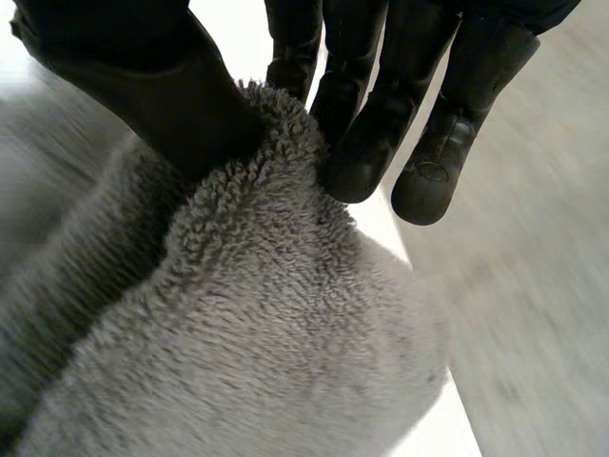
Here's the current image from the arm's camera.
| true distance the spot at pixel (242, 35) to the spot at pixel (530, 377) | 63.3 centimeters |
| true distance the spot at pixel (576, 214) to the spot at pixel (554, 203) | 3.4 centimeters |
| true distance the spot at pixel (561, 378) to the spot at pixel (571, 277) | 14.4 centimeters |
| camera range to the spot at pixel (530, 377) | 54.5 centimeters |
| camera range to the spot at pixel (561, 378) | 52.4 centimeters |
